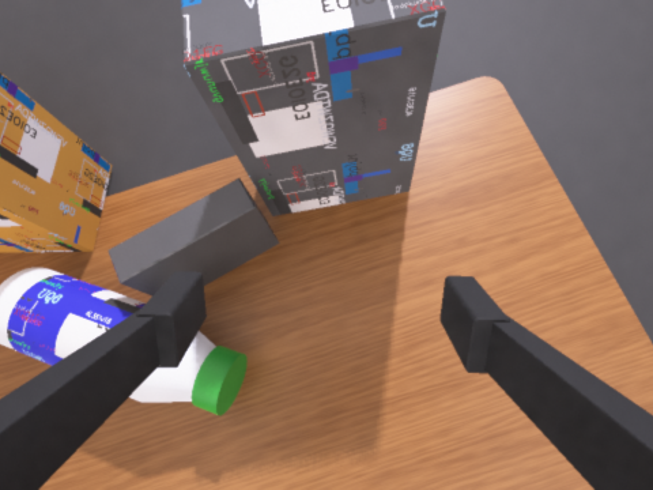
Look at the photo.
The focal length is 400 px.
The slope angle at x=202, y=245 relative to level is 89°.
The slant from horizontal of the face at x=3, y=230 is 90°.
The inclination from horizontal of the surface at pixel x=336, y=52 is 90°.
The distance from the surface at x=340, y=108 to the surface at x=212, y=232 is 82 millimeters.
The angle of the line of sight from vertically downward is 20°.
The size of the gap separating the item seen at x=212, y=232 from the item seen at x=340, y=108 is 4 millimeters.
